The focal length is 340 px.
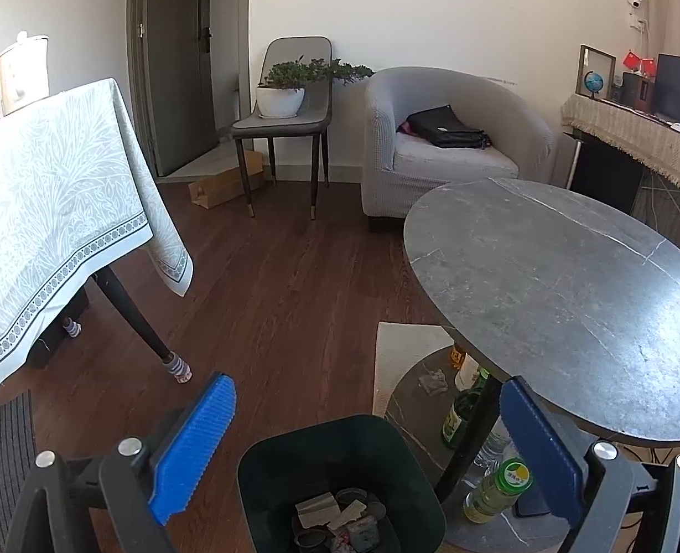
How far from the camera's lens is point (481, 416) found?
291 mm

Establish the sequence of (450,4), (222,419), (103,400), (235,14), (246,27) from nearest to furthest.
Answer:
(222,419) → (103,400) → (450,4) → (246,27) → (235,14)

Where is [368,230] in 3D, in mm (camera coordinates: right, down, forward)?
(120, -195, 1416)

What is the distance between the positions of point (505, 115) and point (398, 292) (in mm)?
862

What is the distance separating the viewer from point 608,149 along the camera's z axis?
1200 millimetres

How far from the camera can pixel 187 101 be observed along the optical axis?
2169mm

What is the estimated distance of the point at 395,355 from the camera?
871mm

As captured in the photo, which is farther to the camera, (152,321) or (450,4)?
(450,4)

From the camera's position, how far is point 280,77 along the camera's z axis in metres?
1.20

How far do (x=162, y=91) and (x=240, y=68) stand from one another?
2.583 ft

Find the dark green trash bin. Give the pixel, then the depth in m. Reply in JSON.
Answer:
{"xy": [341, 502], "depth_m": 0.540}

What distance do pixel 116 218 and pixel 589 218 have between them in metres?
0.72

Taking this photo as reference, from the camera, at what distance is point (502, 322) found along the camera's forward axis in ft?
0.78

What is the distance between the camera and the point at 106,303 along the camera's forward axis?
1.05 m

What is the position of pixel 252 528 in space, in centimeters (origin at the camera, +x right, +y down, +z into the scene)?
(-10.9, 29.2, 30.8)

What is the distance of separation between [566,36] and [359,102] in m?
1.21

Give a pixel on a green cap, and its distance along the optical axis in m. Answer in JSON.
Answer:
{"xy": [514, 473], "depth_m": 0.327}

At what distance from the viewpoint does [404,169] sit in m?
1.14

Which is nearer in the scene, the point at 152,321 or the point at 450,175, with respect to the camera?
the point at 152,321

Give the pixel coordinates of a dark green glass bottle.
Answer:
(460, 413)

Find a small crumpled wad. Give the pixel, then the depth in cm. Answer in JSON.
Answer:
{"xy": [433, 381], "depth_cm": 64.0}
